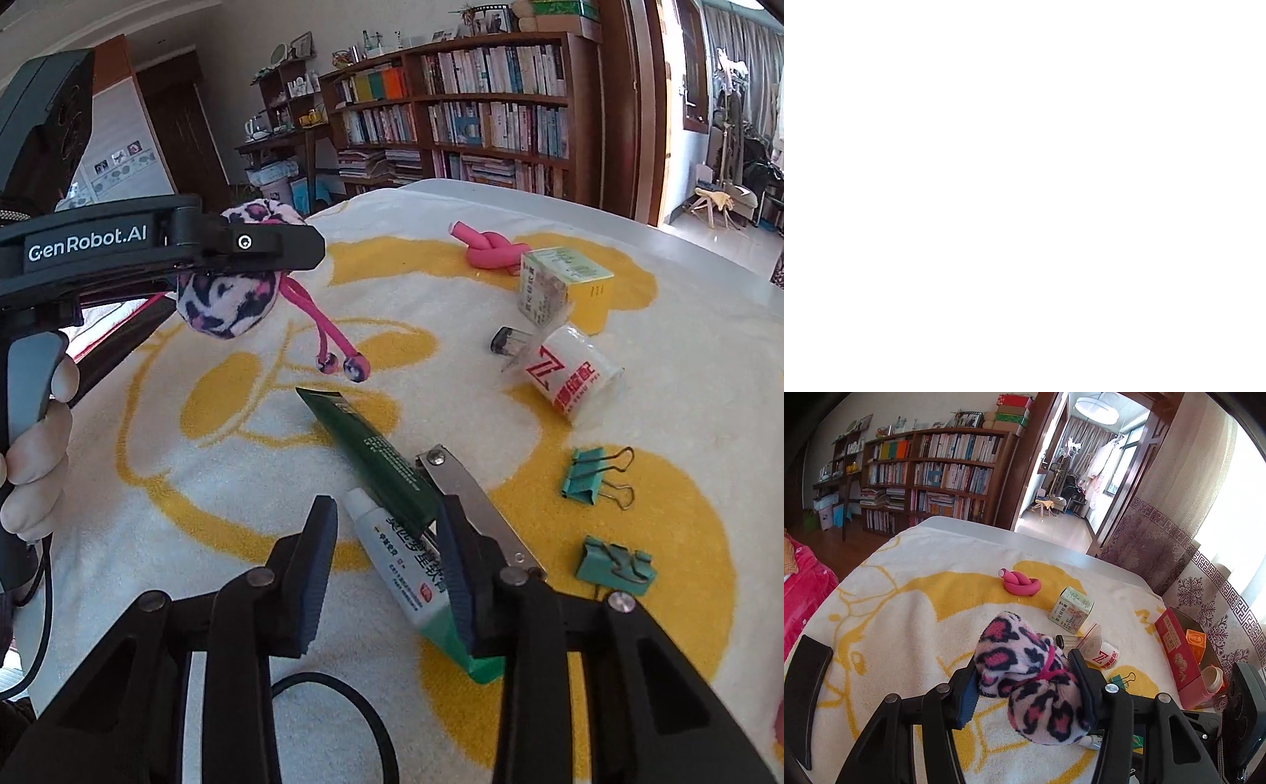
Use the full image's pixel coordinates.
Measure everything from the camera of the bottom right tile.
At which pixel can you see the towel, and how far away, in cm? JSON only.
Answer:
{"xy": [905, 603], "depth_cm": 21.7}

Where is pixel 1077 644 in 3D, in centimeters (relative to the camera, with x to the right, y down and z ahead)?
(6.9, 5.6, 25.0)

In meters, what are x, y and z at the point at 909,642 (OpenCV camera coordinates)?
(-0.137, 0.044, 0.180)

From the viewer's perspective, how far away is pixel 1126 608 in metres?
0.384

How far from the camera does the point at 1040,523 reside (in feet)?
9.861

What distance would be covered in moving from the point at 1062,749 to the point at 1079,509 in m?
4.759

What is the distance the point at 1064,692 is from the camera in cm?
8.3

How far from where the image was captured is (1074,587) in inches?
14.94

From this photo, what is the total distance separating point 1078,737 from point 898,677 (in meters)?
0.175

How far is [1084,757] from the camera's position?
13.8cm

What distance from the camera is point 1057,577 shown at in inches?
15.38

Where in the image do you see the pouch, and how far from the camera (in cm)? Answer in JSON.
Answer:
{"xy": [1025, 672], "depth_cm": 8.8}

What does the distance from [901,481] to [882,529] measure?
625mm

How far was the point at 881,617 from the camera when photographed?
0.186 m

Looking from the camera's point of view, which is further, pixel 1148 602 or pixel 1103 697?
pixel 1148 602

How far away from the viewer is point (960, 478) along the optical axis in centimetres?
108.9

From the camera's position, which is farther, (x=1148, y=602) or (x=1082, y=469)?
(x=1082, y=469)

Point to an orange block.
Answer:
[1195,642]

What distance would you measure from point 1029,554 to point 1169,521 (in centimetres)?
49.5

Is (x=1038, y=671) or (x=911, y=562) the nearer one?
(x=1038, y=671)

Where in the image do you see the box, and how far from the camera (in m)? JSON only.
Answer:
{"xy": [1179, 657], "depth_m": 0.267}
